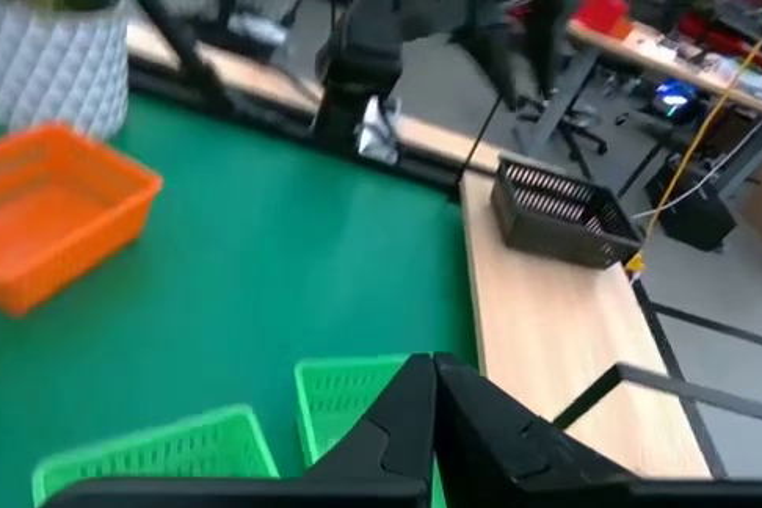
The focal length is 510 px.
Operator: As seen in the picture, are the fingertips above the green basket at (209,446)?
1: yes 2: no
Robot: 1
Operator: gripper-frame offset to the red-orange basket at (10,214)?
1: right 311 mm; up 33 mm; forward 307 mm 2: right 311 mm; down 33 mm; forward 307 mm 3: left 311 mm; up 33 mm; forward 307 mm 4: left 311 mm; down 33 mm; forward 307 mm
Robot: 4
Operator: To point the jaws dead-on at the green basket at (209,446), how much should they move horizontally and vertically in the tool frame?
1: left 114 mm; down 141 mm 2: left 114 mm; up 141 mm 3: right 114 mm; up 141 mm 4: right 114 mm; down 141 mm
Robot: 1
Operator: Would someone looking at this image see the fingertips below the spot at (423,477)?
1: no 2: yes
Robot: 1
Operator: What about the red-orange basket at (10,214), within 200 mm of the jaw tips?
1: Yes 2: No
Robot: 2
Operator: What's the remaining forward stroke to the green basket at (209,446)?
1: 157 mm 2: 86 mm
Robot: 1
